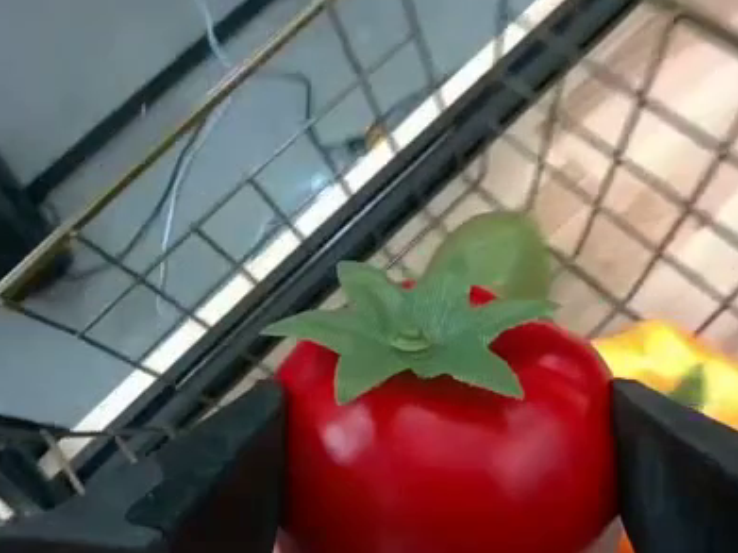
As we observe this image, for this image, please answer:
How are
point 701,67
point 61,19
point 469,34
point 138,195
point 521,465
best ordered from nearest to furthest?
point 521,465 → point 701,67 → point 469,34 → point 138,195 → point 61,19

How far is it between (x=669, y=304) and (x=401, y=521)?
0.202 m

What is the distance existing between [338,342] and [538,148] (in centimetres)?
21.8

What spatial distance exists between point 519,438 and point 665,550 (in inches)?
0.95

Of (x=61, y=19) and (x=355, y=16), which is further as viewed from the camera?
(x=61, y=19)

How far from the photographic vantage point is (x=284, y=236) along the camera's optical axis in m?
0.291

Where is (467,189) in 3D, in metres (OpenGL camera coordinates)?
(0.046, 0.040, -0.285)

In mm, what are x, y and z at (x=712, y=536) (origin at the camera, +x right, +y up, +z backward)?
(41, -31, -70)

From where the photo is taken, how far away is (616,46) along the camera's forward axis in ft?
0.967

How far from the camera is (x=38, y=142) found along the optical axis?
152.1 centimetres

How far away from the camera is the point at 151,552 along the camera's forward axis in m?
0.057

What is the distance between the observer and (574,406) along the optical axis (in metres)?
0.091

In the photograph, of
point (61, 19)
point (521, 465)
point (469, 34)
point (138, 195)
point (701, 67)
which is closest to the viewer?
point (521, 465)

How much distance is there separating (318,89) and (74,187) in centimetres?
61.8

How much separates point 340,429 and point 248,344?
0.186 metres

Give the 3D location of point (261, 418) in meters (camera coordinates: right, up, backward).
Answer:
(-0.016, -0.021, -0.089)

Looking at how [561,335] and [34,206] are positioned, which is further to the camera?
[34,206]

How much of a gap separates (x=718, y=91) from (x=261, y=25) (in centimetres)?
138.2

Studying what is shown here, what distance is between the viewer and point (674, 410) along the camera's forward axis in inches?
3.43

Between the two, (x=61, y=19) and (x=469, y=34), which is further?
(x=61, y=19)

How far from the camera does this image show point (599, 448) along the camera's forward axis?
0.297ft

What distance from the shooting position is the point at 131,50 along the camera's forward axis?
61.23 inches

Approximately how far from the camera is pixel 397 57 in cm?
126.8
